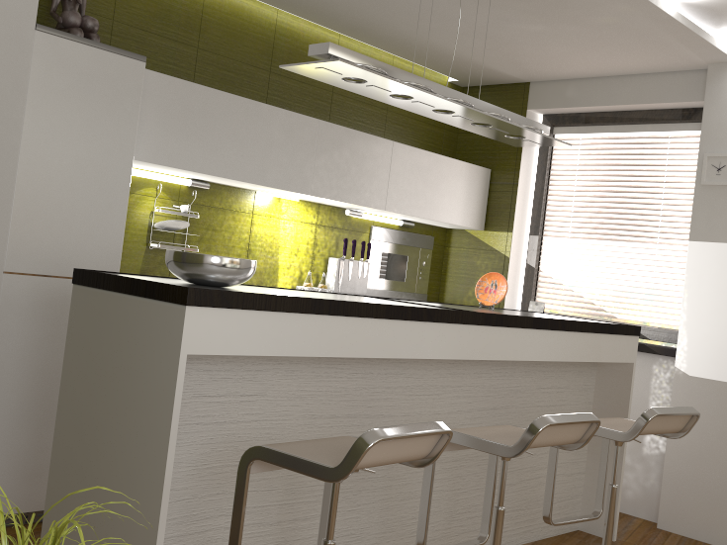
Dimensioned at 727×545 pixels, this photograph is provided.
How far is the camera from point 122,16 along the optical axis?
4.29 meters

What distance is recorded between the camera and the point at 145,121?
407 centimetres

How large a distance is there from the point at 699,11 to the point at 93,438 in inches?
141

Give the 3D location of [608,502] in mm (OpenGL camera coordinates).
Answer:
(1013, -953, -3700)

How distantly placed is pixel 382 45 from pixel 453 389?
253cm

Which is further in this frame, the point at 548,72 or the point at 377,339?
the point at 548,72

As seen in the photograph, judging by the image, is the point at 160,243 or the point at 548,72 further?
the point at 548,72

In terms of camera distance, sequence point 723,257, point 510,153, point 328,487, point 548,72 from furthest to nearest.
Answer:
1. point 510,153
2. point 548,72
3. point 723,257
4. point 328,487

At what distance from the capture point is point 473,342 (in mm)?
3596

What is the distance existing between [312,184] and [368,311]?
75.7 inches

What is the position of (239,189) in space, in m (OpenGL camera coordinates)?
(-0.70, 0.47, -4.94)

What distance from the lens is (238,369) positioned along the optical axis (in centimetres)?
296

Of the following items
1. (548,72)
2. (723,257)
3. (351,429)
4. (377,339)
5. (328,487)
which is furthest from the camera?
(548,72)

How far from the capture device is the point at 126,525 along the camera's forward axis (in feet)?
8.64

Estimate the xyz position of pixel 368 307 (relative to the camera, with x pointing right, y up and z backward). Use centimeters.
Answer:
(2, -12, -310)

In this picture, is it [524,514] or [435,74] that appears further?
[435,74]

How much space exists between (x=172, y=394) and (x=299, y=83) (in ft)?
10.0

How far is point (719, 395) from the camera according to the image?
4908 millimetres

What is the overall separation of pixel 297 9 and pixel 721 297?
2.86m

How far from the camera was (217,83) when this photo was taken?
4.76m

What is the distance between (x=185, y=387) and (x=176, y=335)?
12.5 inches

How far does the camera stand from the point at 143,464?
2600 millimetres

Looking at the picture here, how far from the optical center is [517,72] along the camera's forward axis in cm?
577
